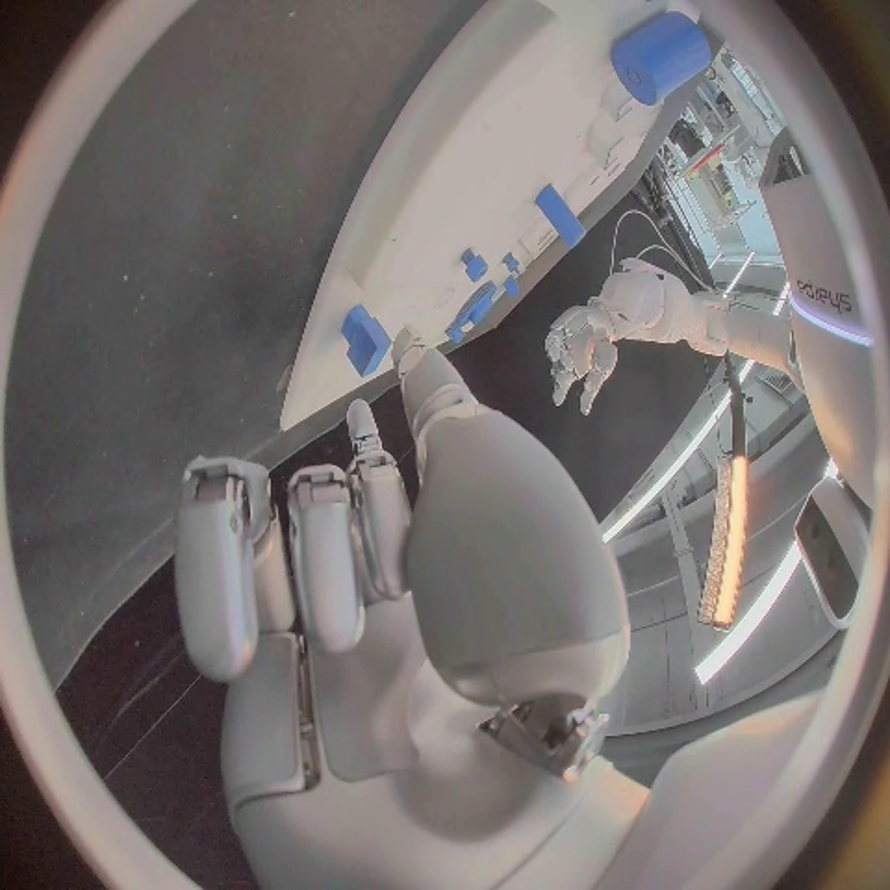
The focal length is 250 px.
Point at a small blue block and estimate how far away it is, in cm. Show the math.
Location: (366, 338)
Edge pixels: (347, 356), (379, 323)
Apparent span = √((379 - 347)² + (356 - 323)²) = 46 px
True span ≈ 2.3 cm
Depth = focal length · true span / apparent span = 250 · 2.3 / 46 = 12.5 cm
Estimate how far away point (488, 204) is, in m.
0.106
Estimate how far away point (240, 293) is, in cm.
6.8
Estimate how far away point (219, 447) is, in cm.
11.9
